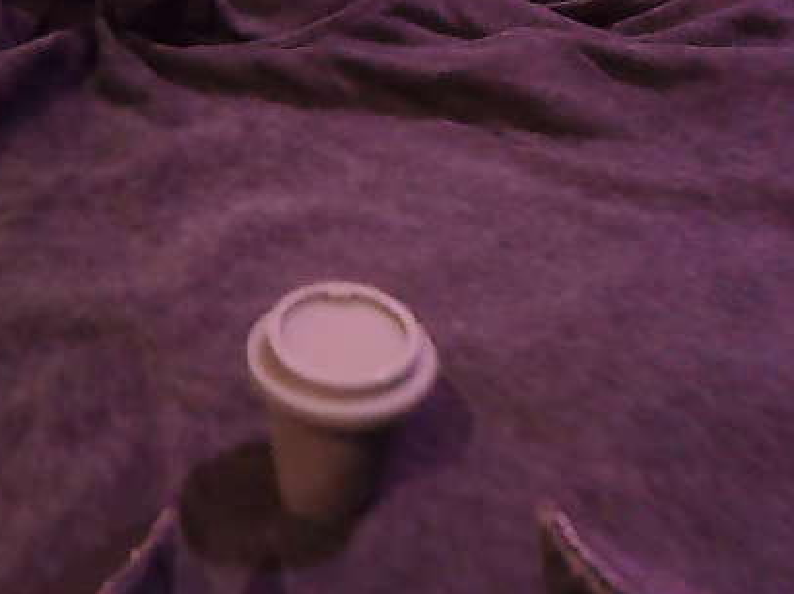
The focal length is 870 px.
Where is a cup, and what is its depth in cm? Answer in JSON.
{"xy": [340, 358], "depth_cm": 16.1}
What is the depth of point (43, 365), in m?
0.206
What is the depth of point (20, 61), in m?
0.300
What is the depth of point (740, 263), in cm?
26.8
